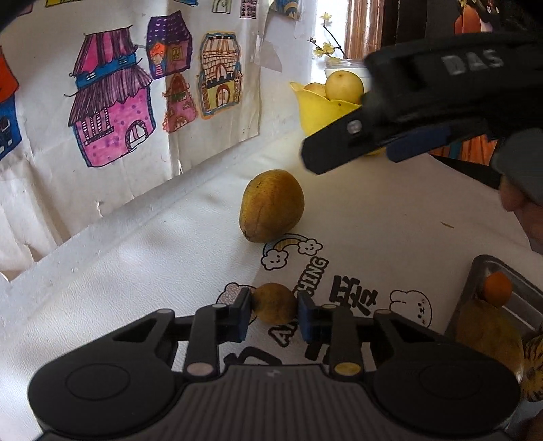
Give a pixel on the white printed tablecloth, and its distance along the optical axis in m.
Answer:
(390, 217), 0.266 m

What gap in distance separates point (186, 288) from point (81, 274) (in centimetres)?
10.0

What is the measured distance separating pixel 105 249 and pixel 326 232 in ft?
0.687

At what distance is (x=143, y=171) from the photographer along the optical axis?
0.655 ft

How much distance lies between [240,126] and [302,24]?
0.267 meters

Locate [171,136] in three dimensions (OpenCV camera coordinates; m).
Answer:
(-0.098, -0.095, 0.214)

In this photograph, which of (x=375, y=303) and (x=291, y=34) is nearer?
(x=375, y=303)

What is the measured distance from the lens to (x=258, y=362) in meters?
0.138

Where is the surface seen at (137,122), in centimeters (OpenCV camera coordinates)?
(-11.7, -9.6, 17.7)

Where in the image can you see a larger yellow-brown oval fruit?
(270, 205)

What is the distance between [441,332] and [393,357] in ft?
0.452

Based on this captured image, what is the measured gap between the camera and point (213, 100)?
0.820ft

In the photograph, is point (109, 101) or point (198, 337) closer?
point (198, 337)

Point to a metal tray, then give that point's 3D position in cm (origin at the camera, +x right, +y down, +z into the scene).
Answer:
(475, 281), at (19.0, 4.4, 17.8)

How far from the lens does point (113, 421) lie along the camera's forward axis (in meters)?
0.035

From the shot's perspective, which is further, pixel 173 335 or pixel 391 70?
pixel 173 335

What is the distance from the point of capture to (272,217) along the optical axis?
19.6 centimetres

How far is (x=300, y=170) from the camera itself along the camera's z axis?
0.338 metres

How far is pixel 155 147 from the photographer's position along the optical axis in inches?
8.01

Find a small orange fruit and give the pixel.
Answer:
(497, 285)

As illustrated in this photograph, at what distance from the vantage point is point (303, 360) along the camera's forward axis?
14.1cm

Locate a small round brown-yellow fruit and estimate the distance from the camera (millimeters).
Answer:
[273, 302], 144 millimeters
